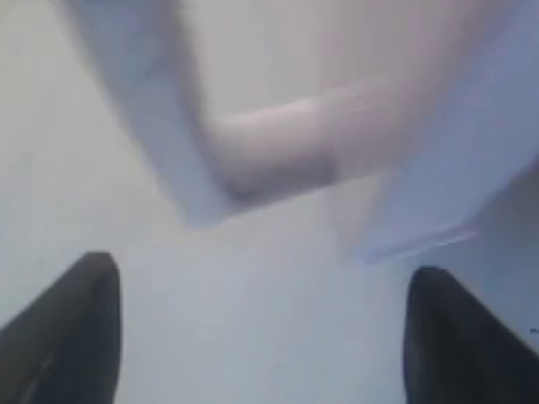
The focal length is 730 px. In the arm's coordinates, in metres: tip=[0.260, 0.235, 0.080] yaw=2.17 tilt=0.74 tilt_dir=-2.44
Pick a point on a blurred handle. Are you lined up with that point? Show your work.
Blurred handle: pixel (270, 147)
Spot straight below the gripper: (286, 354)
Error right in the picture ≈ -0.005 m
Error up in the picture ≈ 0.060 m
Picture right, in the arm's axes = (cos(yaw), sin(yaw)) = (cos(2.17), sin(2.17)) = (-0.564, 0.826)
Picture up, in the arm's axes = (-sin(yaw), cos(yaw)) = (-0.826, -0.564)
Move = error right × picture right + error up × picture up = -0.005 × (-0.564, 0.826) + 0.060 × (-0.826, -0.564) = (-0.047, -0.038) m
Goal = tip + move = (0.260, 0.235) + (-0.047, -0.038) = (0.213, 0.197) m
Distance to move = √((-0.047)² + (-0.038)²) = 0.060 m
Lined up (within 0.02 m)? 0.060 ≥ 0.02, so no
